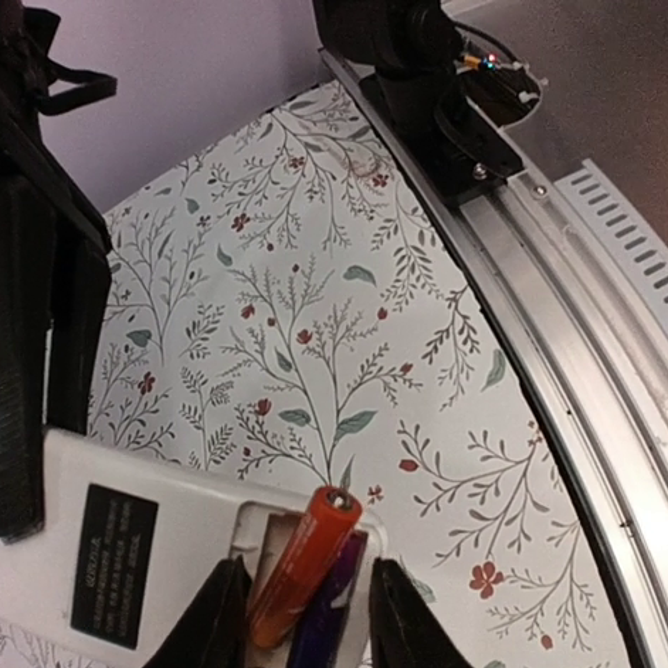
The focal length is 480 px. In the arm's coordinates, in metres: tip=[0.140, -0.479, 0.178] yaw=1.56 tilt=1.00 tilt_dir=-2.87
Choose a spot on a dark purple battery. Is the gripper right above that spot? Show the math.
Dark purple battery: pixel (332, 603)
Going straight down, the gripper lands at: (307, 583)
Gap right in the picture ≈ 0.005 m
Gap up in the picture ≈ -0.004 m
Picture right, in the arm's axes = (cos(yaw), sin(yaw)) = (cos(1.56), sin(1.56)) = (0.011, 1.000)
Picture up, in the arm's axes = (-sin(yaw), cos(yaw)) = (-1.000, 0.011)
Move = gap right · picture right + gap up · picture up = 0.005 · (0.011, 1.000) + (-0.004) · (-1.000, 0.011) = (0.004, 0.005) m
Goal = tip + move = (0.140, -0.479) + (0.004, 0.005) = (0.144, -0.474) m
Length of the move = √(0.004² + 0.005²) = 0.006 m
Lined up (within 0.02 m)? 0.006 < 0.02, so yes
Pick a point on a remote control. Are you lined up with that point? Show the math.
Remote control: pixel (56, 568)
Going straight down, the gripper lands at: (307, 583)
Gap right in the picture ≈ -0.052 m
Gap up in the picture ≈ -0.001 m
Picture right, in the arm's axes = (cos(yaw), sin(yaw)) = (cos(1.56), sin(1.56)) = (0.011, 1.000)
Picture up, in the arm's axes = (-sin(yaw), cos(yaw)) = (-1.000, 0.011)
Move = gap right · picture right + gap up · picture up = -0.052 · (0.011, 1.000) + (-0.001) · (-1.000, 0.011) = (0.000, -0.052) m
Goal = tip + move = (0.140, -0.479) + (0.000, -0.052) = (0.140, -0.531) m
Length of the move = √(0.000² + (-0.052)²) = 0.052 m
Lined up (within 0.02 m)? 0.052 ≥ 0.02, so no
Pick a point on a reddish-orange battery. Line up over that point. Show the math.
Reddish-orange battery: pixel (299, 568)
Going straight down, the gripper lands at: (307, 583)
Gap right in the picture ≈ 0.003 m
Gap up in the picture ≈ 0.004 m
Picture right, in the arm's axes = (cos(yaw), sin(yaw)) = (cos(1.56), sin(1.56)) = (0.011, 1.000)
Picture up, in the arm's axes = (-sin(yaw), cos(yaw)) = (-1.000, 0.011)
Move = gap right · picture right + gap up · picture up = 0.003 · (0.011, 1.000) + 0.004 · (-1.000, 0.011) = (-0.004, 0.003) m
Goal = tip + move = (0.140, -0.479) + (-0.004, 0.003) = (0.136, -0.476) m
Length of the move = √((-0.004)² + 0.003²) = 0.005 m
Lined up to begin with (within 0.02 m)? 0.005 < 0.02, so yes
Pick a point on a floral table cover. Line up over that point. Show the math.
Floral table cover: pixel (325, 326)
Going straight down, the gripper lands at: (307, 583)
Gap right in the picture ≈ -0.063 m, ignoring height (the point only appears right of the landing spot because of the viewpoint)
Gap up in the picture ≈ 0.167 m
Picture right, in the arm's axes = (cos(yaw), sin(yaw)) = (cos(1.56), sin(1.56)) = (0.011, 1.000)
Picture up, in the arm's axes = (-sin(yaw), cos(yaw)) = (-1.000, 0.011)
Move = gap right · picture right + gap up · picture up = -0.063 · (0.011, 1.000) + 0.167 · (-1.000, 0.011) = (-0.168, -0.061) m
Goal = tip + move = (0.140, -0.479) + (-0.168, -0.061) = (-0.028, -0.540) m
Length of the move = √((-0.168)² + (-0.061)²) = 0.179 m
Lined up to begin with (within 0.02 m)? 0.179 ≥ 0.02, so no
